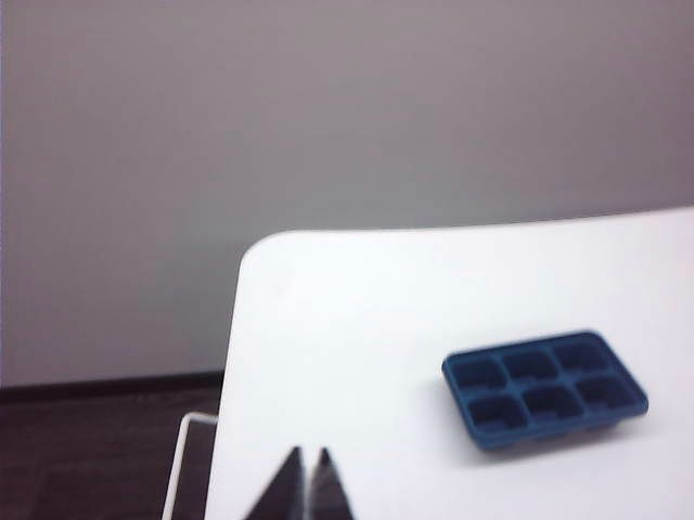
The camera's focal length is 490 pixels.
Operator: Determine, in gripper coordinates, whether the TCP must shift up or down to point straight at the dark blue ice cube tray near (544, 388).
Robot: down
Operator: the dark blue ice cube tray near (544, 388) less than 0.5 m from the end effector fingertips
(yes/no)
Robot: yes
